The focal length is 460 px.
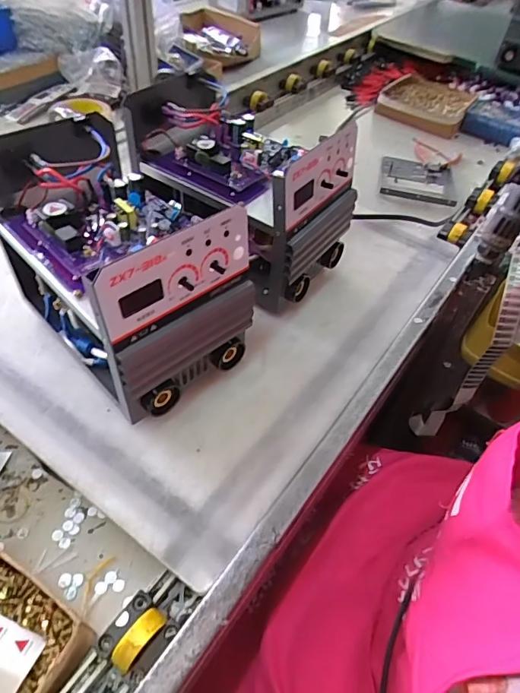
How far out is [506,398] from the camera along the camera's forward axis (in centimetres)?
94.2

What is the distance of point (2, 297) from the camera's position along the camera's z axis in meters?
0.564

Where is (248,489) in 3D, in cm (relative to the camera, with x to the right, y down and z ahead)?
(-1.1, 13.3, 42.9)

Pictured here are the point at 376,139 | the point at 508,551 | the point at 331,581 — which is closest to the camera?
the point at 508,551

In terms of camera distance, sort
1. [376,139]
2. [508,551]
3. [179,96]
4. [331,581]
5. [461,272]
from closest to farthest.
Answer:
[508,551]
[331,581]
[179,96]
[461,272]
[376,139]

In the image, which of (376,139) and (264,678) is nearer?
(264,678)

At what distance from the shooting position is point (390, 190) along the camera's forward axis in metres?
0.937

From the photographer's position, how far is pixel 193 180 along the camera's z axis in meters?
0.526

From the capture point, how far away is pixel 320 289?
2.059ft

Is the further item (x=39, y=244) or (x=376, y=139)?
(x=376, y=139)

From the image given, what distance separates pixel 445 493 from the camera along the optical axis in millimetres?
559

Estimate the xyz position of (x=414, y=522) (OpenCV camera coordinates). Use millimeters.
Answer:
(185, 210, 554)

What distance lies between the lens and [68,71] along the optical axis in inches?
34.95

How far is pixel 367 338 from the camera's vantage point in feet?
1.882

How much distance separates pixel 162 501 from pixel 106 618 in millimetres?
116

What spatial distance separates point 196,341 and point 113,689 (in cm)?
29.1

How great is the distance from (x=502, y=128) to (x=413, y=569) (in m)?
1.170

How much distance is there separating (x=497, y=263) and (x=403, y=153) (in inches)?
20.17

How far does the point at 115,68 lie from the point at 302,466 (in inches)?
33.12

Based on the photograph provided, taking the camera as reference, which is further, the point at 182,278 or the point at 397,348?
the point at 397,348

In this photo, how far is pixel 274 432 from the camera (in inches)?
18.55

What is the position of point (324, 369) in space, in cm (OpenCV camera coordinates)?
(7.4, 2.7, 53.5)

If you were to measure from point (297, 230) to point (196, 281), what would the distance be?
160 millimetres
